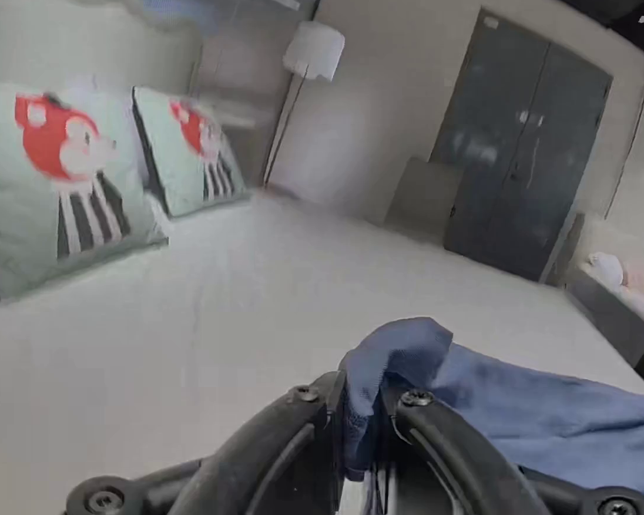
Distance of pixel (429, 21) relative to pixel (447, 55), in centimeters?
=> Looks like 35.0 centimeters.
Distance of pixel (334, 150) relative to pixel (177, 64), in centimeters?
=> Looks like 177.9 centimeters.
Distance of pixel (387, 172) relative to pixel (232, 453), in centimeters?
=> Looks like 289.4 centimeters.
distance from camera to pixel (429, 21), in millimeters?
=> Roughly 2271 millimeters.
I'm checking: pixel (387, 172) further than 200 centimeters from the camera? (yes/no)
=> Yes
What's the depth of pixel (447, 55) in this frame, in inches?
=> Somewhere near 92.3 inches.
